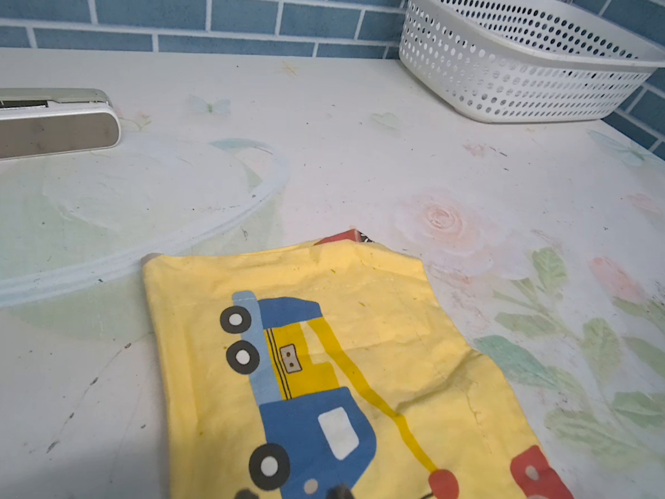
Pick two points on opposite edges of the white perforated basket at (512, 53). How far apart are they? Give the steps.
Actual size ≈ 31.6 cm
Edge pixels: (401, 41), (648, 75)
Size in the image = √((648 − 401)² + (75 − 41)²) = 249 px
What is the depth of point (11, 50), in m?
0.365
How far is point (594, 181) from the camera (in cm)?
42.7
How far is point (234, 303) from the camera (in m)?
0.215
